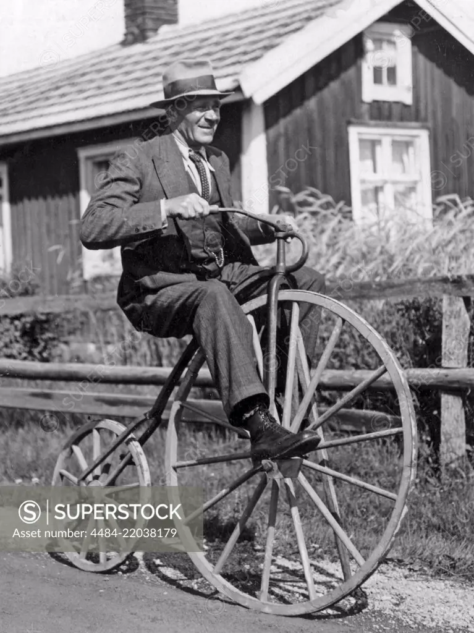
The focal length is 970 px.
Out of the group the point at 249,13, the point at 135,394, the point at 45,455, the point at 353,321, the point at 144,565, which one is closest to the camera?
the point at 353,321

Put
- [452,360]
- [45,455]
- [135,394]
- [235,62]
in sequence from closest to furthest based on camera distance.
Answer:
[452,360], [45,455], [135,394], [235,62]

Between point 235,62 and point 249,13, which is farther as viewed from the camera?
point 249,13

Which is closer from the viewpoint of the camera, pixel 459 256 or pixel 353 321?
pixel 353 321

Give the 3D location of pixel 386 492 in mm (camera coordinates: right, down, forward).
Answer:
(567, 667, 3678)

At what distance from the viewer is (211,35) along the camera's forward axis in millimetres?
14336

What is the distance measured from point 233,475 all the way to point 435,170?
9.17 metres

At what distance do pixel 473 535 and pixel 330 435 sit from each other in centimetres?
152

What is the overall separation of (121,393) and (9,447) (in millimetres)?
1066

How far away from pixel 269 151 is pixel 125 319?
166 inches

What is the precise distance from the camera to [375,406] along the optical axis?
20.3 feet

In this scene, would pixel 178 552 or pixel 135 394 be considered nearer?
pixel 178 552

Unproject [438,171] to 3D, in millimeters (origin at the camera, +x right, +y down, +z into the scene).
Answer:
(2893, -2081, 13930)

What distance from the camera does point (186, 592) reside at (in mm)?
4188

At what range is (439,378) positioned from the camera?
5398 millimetres

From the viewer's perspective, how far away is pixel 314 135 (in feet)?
42.8

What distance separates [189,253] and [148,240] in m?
0.19

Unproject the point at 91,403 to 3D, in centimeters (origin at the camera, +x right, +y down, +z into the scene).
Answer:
(-104, 62, 691)

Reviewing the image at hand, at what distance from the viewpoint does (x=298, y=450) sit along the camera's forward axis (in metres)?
3.62

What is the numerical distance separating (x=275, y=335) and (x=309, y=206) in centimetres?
887

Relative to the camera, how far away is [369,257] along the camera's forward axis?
321 inches

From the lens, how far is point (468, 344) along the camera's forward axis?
584 centimetres

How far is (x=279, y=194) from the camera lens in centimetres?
1258
